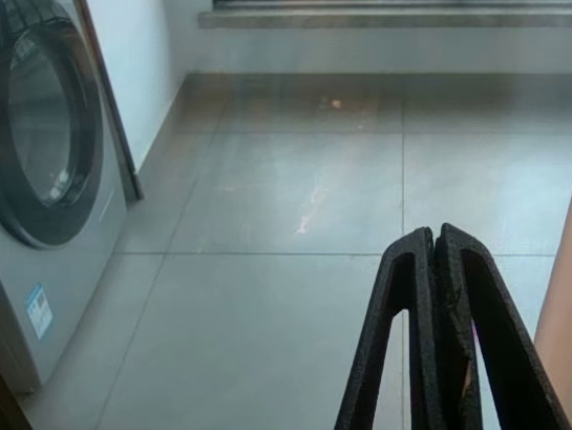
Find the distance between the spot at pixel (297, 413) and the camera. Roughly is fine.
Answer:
1.2 metres
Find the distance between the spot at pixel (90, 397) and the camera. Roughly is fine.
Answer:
1.3 metres
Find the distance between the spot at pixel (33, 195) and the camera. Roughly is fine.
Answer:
1.2 metres
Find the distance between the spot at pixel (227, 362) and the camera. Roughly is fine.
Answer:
1.3 metres
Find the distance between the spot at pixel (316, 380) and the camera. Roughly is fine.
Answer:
1.2 metres
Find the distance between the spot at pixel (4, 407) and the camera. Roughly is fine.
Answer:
1.1 metres
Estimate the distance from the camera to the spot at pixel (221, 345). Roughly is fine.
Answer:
1.3 metres
